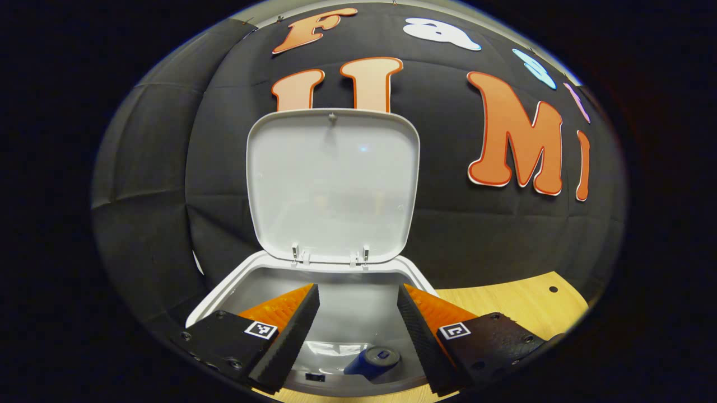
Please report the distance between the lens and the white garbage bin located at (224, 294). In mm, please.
~122mm
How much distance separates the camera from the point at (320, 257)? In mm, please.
~237mm
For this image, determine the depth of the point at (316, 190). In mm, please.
~206mm
